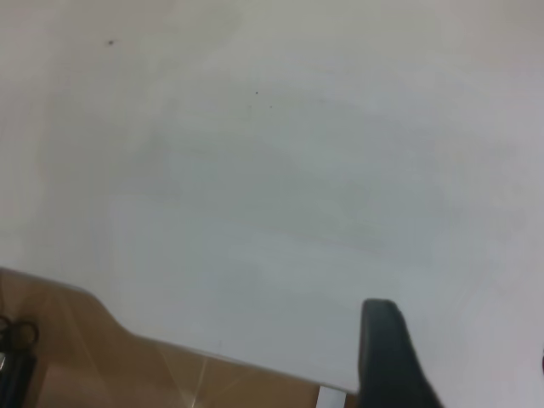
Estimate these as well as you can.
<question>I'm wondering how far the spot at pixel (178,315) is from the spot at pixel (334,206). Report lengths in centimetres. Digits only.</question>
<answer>17</answer>
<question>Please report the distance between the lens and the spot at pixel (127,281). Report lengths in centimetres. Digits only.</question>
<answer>43</answer>
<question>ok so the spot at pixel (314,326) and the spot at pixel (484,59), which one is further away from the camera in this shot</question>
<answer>spot at pixel (484,59)</answer>
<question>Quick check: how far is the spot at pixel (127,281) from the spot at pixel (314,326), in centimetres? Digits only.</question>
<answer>16</answer>
